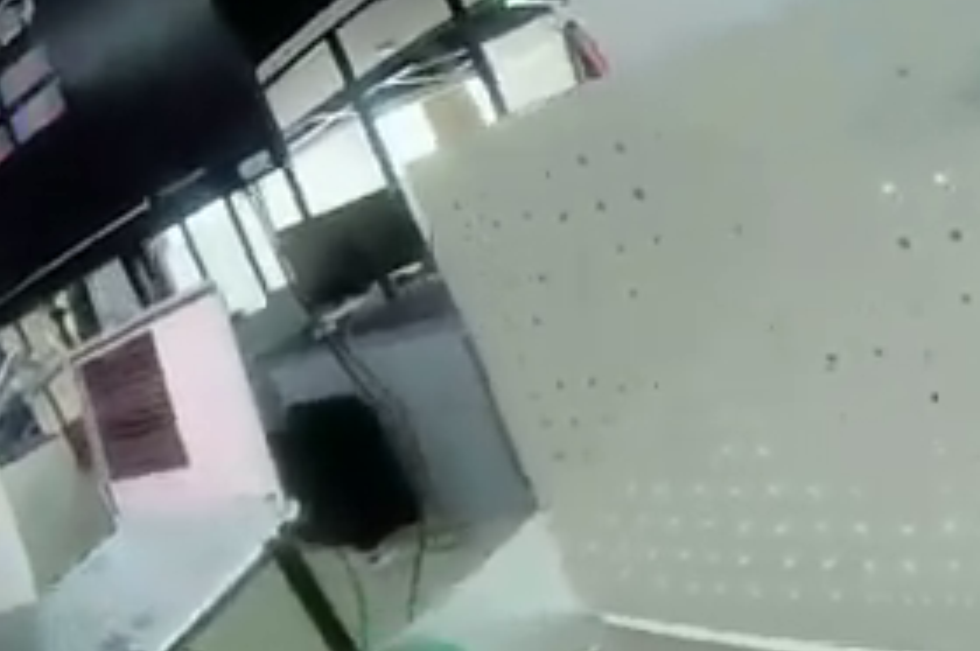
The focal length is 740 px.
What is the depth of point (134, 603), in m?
0.663
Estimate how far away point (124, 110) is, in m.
0.570
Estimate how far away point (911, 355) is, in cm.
29.2
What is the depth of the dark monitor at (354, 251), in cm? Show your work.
True span: about 36.7 cm
Edges: (336, 211), (370, 287)
Span in pixels = sqrt((370 - 336)^2 + (287 - 211)^2) = 83 px
Depth = focal length * true span / span in pixels = 740 * 36.7 / 83 = 327.2 cm
